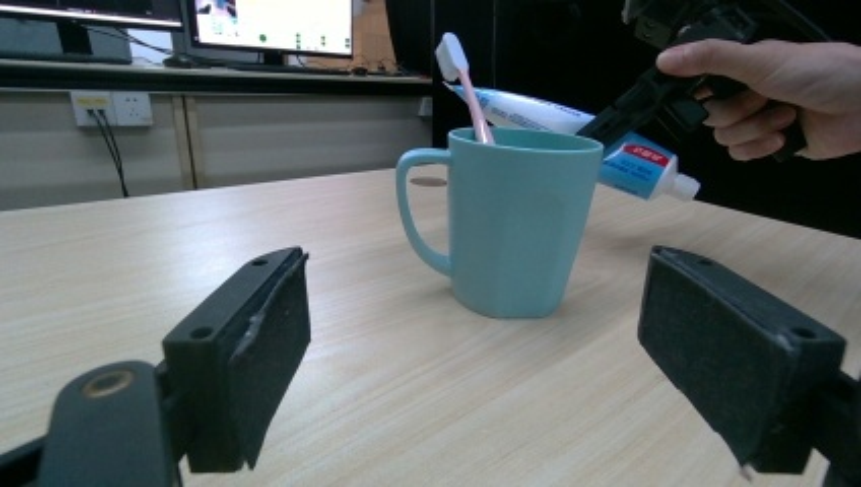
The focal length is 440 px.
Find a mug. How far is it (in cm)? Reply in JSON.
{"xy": [508, 222], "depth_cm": 23.2}
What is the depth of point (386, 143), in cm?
179.2
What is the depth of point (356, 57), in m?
2.118
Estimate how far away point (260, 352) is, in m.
0.072
